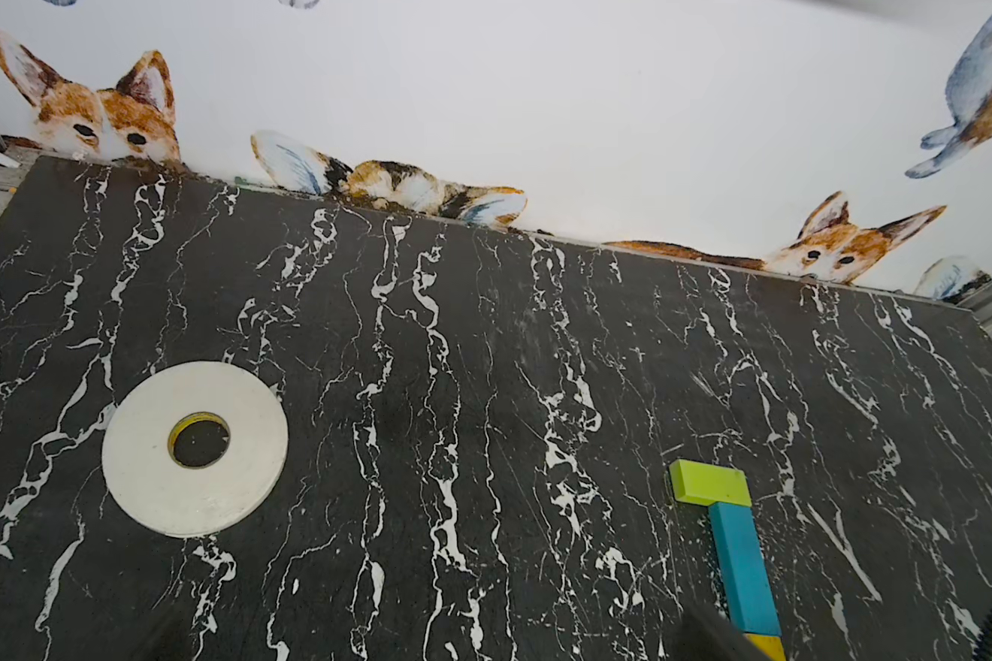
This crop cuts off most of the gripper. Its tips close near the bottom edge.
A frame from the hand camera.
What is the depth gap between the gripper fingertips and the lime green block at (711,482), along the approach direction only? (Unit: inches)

10.2 inches.

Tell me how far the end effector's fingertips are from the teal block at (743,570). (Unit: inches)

15.0 inches.

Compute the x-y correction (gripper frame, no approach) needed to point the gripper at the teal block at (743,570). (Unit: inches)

9.2 inches to the right, 8.8 inches down.

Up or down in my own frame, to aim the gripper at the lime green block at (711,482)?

Down.

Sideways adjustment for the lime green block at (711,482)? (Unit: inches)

9.0 inches to the right.

